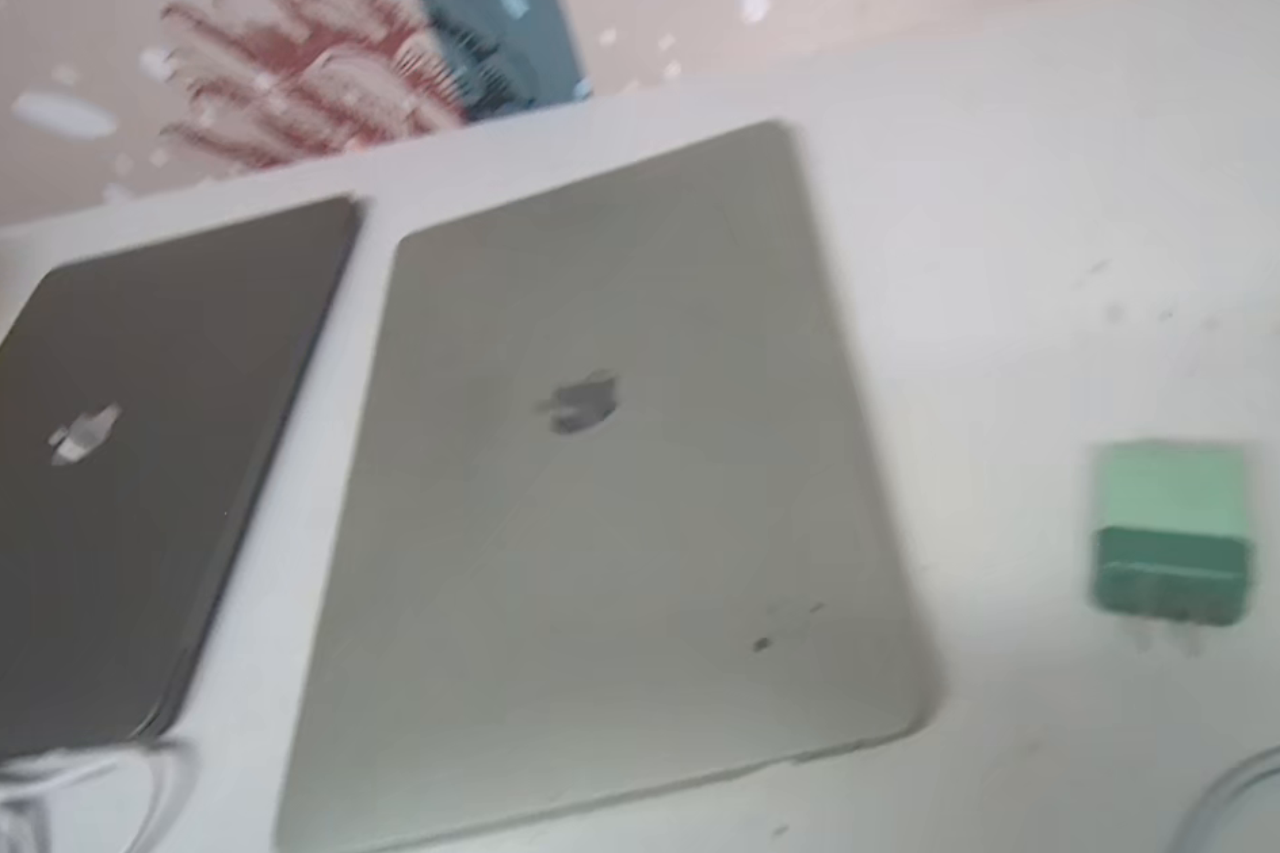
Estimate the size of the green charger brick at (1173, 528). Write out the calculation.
True size ~ 5.2 cm
Edges: (1172, 621), (1175, 440)
Size in the image = sqrt((1175 - 1172)**2 + (621 - 440)**2) = 181 px
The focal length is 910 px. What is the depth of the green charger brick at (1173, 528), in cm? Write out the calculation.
Distance = focal length * true size / size in the image = 910 * 5.2 / 181 = 26.1 cm
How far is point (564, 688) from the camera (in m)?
0.301
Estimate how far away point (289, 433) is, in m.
0.429
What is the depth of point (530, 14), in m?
0.555
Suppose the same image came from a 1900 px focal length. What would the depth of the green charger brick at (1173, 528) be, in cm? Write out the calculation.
Distance = focal length * true size / size in the image = 1900 * 5.2 / 181 = 54.6 cm
